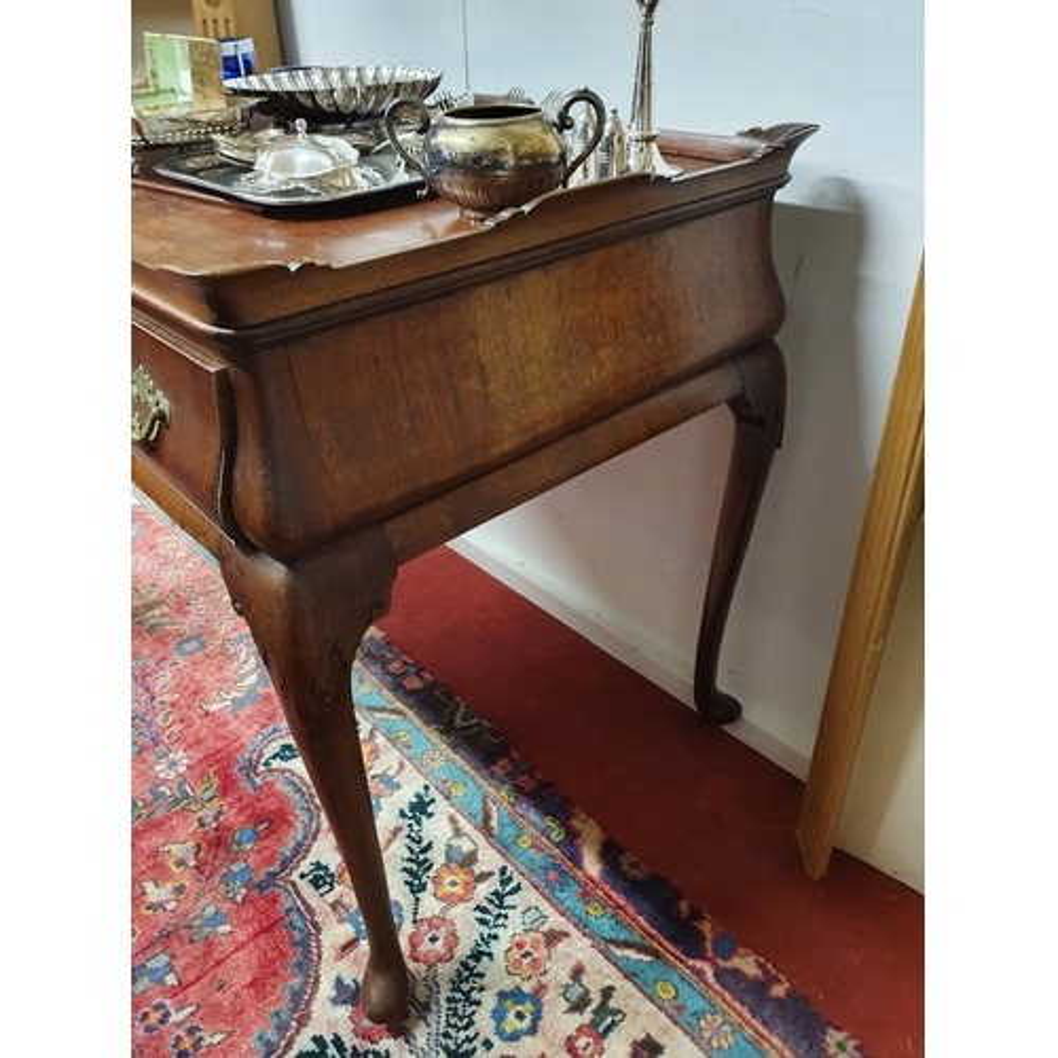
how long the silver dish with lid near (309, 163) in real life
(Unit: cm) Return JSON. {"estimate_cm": 12}
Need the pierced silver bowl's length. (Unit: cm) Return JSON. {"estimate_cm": 24}
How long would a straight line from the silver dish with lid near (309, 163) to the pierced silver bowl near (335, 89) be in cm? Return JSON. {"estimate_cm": 18}
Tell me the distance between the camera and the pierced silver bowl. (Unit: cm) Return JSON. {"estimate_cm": 152}
